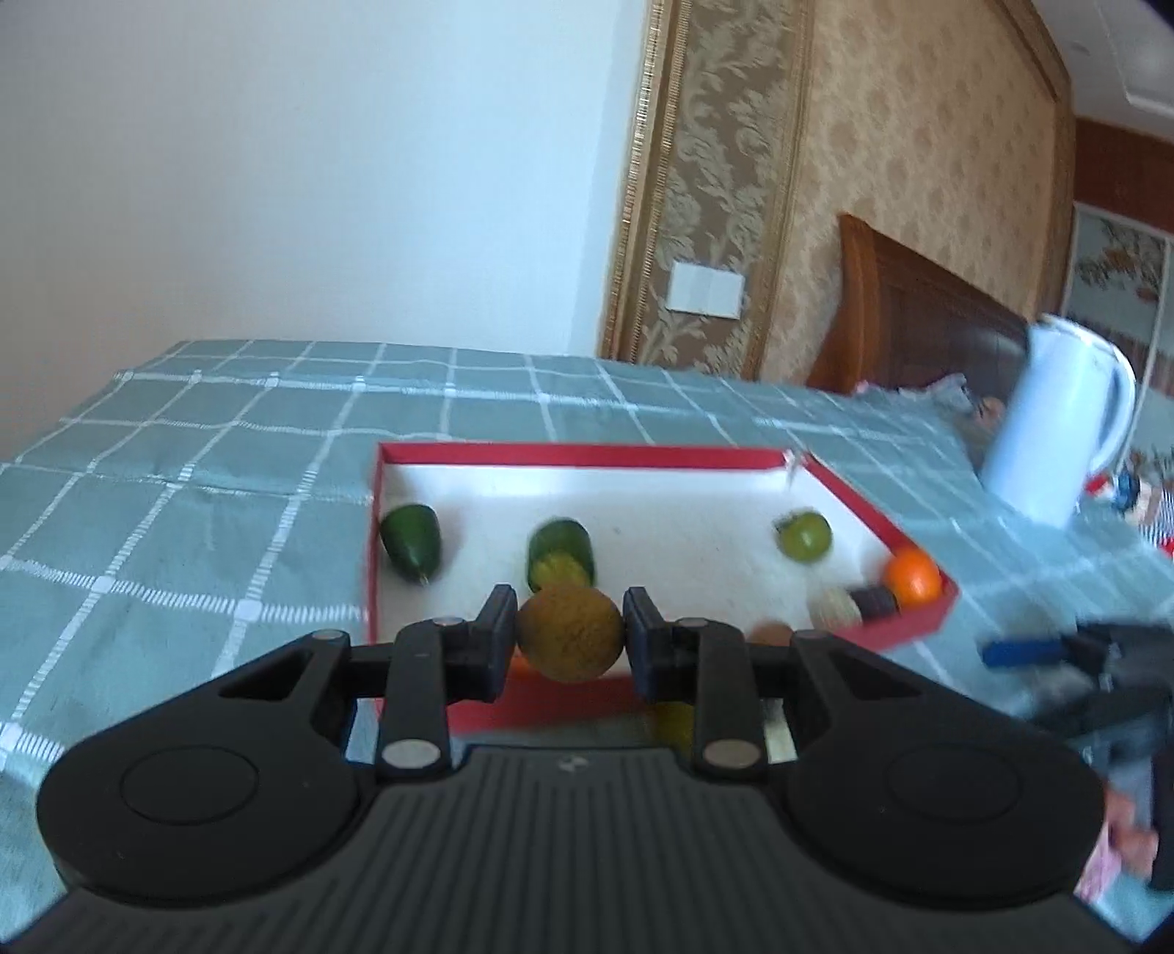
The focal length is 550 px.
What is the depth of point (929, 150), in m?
1.169
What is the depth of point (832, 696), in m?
0.071
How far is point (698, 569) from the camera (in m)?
0.308
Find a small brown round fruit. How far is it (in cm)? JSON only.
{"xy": [569, 627], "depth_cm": 13.1}
